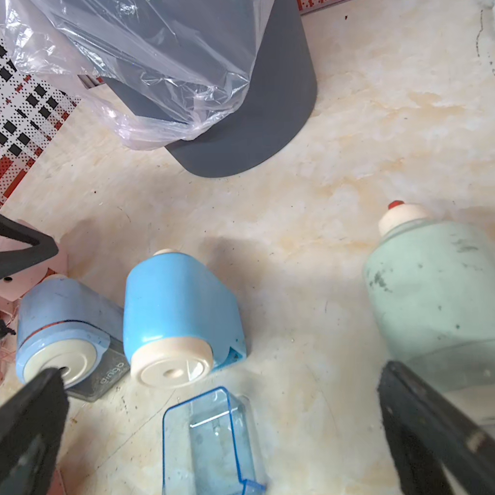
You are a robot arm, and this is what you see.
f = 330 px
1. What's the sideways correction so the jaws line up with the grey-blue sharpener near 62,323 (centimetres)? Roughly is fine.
Estimate: 12cm left.
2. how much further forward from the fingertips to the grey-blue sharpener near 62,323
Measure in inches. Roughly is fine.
4in.
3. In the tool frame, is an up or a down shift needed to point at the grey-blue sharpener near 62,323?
Move down.
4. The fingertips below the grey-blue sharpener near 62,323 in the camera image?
Yes.
